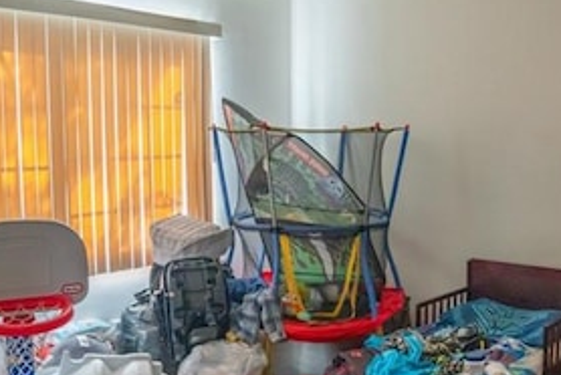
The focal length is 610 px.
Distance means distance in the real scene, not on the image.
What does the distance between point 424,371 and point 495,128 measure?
5.10ft

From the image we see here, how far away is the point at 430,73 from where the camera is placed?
12.0 feet

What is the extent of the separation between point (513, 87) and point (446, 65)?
1.44 ft

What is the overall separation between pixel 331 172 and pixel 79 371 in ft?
4.92

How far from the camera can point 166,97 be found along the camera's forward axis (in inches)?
144

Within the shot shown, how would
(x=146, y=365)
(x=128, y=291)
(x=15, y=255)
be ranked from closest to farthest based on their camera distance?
(x=15, y=255) < (x=146, y=365) < (x=128, y=291)

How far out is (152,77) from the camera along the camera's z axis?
141 inches

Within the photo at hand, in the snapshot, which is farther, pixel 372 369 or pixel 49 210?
pixel 49 210

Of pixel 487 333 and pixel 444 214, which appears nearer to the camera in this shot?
pixel 487 333

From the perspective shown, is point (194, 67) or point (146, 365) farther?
point (194, 67)

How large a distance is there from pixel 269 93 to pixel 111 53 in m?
1.19

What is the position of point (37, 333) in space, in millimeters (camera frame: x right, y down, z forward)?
(-906, 552, 2394)

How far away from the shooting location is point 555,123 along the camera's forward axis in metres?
3.16

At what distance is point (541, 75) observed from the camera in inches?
126

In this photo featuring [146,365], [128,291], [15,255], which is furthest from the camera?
[128,291]

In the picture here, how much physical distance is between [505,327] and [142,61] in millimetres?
2435

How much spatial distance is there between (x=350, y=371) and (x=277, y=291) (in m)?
0.66

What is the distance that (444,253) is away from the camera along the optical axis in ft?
12.0

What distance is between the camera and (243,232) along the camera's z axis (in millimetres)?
3546

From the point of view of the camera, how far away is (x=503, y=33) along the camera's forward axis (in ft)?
10.9

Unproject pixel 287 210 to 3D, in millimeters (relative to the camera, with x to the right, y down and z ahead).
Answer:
(47, 120, 3188)

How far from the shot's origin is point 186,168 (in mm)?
3778

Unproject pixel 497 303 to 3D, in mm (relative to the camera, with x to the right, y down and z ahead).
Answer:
(1219, 648, 3336)
